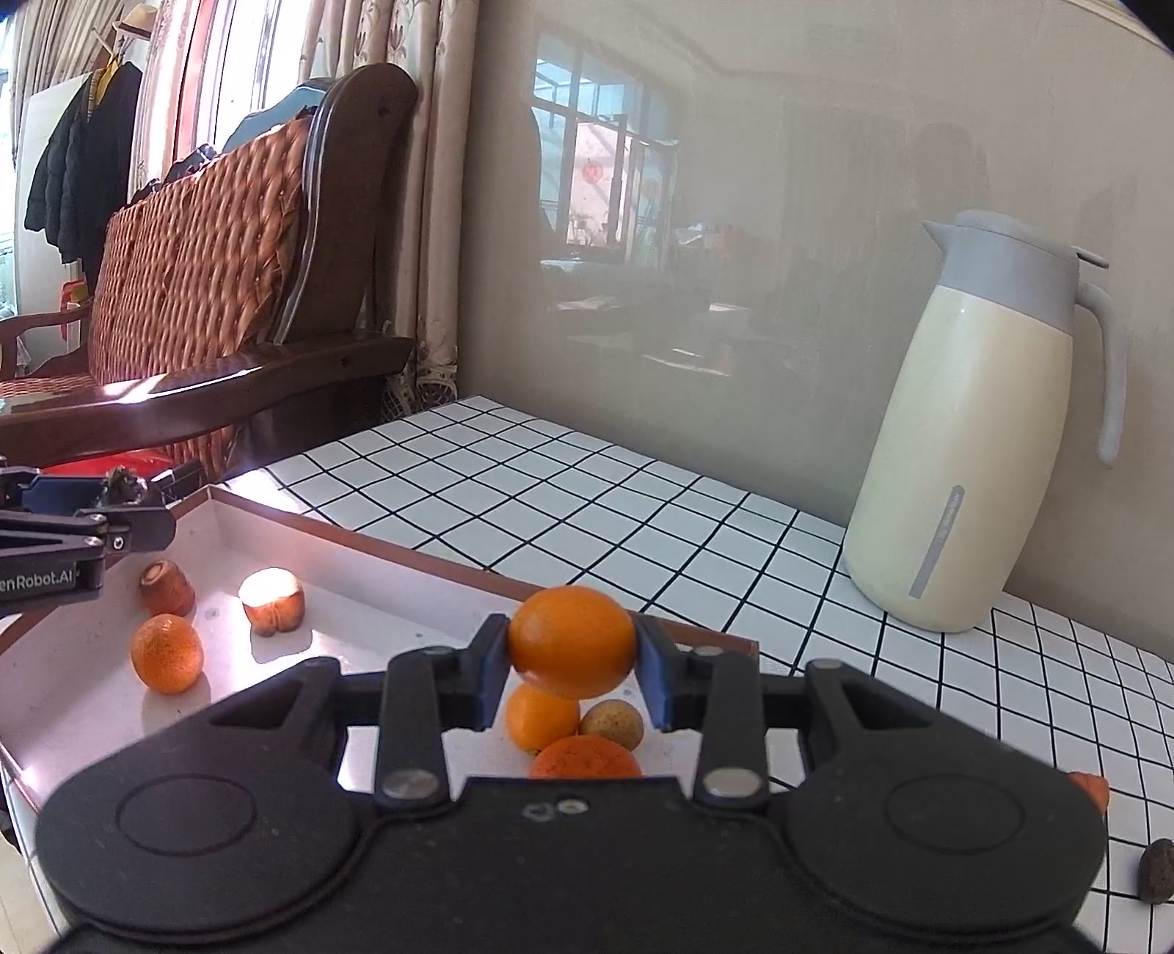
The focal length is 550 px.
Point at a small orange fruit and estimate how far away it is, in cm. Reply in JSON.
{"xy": [572, 641], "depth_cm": 12.7}
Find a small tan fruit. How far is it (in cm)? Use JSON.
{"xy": [613, 720], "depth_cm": 21.0}
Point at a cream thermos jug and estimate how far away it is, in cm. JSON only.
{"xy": [963, 455], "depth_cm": 26.5}
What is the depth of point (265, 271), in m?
0.507
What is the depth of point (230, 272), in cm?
54.7
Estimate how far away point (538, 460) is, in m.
0.487
